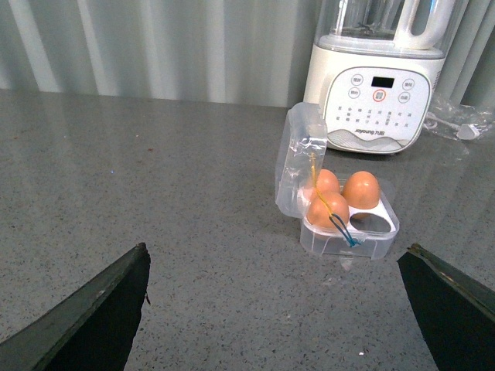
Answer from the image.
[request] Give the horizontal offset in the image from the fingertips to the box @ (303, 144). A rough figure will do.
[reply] 4 centimetres right
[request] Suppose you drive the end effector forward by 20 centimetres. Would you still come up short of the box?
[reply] no
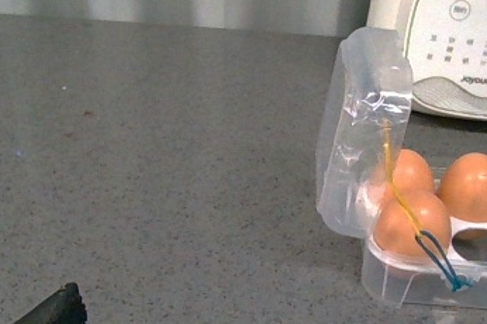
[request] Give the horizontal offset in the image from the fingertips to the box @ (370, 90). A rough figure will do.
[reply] 4 centimetres right
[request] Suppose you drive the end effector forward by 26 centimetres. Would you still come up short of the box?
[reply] no
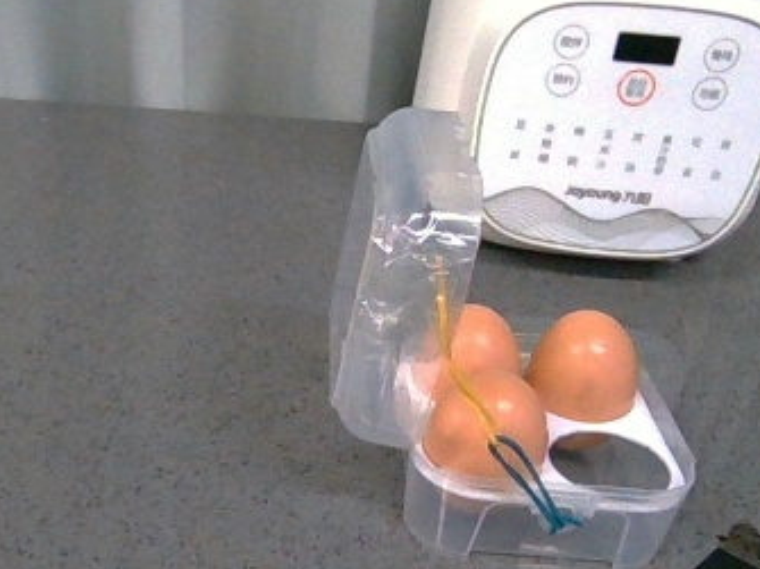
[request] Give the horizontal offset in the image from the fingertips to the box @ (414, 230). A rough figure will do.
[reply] 4 centimetres right
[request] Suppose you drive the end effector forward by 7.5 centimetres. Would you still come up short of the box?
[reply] yes
